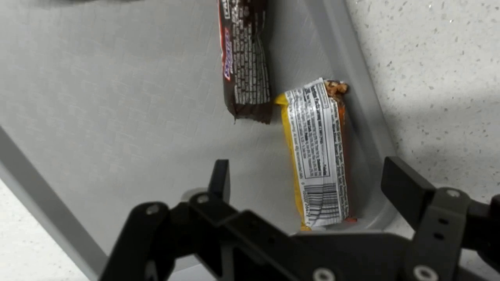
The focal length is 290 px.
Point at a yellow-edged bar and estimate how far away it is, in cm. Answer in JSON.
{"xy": [316, 156], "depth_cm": 20.1}
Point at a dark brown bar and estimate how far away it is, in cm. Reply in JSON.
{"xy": [247, 70], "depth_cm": 17.8}
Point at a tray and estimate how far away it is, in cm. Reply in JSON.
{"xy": [148, 117], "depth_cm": 22.8}
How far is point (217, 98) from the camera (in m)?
0.218
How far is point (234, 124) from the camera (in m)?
0.224
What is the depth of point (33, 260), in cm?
30.3
